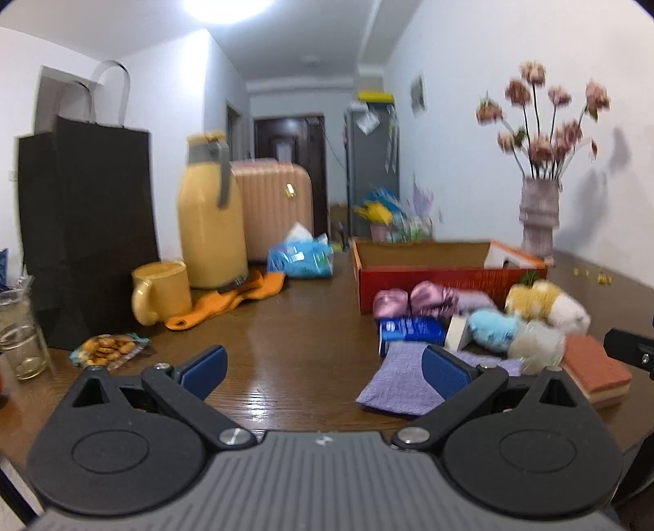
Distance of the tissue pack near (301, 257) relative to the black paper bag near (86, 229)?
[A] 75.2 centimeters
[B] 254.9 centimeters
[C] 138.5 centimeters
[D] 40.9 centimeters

[D]

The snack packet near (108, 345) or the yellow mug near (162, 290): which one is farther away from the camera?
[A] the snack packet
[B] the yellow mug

[B]

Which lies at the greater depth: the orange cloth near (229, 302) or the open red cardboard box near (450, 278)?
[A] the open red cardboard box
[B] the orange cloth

[B]

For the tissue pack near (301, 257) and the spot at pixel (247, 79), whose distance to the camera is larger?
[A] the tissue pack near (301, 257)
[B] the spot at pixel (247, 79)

[B]

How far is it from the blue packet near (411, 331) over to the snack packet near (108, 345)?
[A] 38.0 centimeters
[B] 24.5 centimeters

[A]

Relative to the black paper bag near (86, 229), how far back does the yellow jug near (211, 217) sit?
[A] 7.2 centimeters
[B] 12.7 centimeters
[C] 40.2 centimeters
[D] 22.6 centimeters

[D]

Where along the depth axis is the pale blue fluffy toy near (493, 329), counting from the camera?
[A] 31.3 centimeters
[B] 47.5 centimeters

[A]

